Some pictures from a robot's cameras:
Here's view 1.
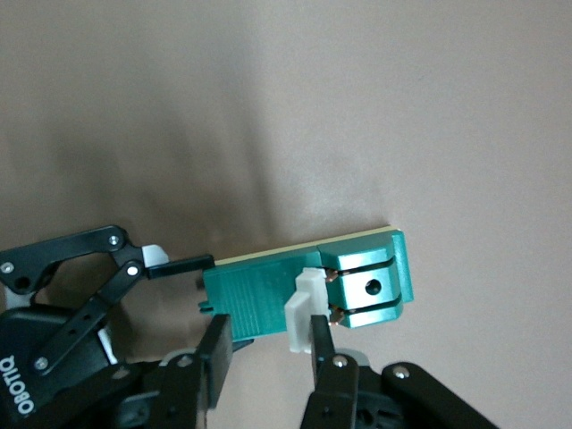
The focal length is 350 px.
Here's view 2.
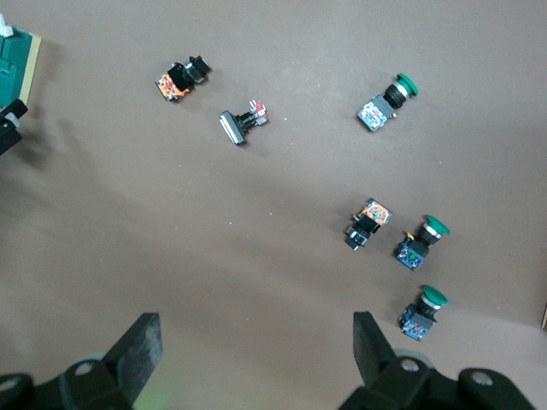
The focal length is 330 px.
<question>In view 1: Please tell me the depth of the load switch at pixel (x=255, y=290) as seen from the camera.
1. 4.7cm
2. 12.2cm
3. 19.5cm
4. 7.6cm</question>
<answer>3.</answer>
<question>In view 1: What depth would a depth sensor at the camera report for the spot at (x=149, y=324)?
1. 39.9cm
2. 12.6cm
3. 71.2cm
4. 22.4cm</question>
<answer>4.</answer>
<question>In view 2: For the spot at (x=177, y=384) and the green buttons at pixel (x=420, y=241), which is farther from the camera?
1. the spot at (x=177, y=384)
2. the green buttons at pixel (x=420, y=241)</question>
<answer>1.</answer>
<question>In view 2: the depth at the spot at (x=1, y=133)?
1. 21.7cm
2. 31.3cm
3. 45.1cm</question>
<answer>3.</answer>
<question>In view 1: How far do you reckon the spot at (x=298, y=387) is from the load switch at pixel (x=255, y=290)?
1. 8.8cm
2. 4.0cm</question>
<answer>1.</answer>
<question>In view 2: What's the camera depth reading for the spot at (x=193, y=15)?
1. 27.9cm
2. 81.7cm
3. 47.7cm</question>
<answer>3.</answer>
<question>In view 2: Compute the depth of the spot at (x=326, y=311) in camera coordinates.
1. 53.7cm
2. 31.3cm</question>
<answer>1.</answer>
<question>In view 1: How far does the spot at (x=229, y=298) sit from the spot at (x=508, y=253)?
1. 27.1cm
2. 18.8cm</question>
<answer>2.</answer>
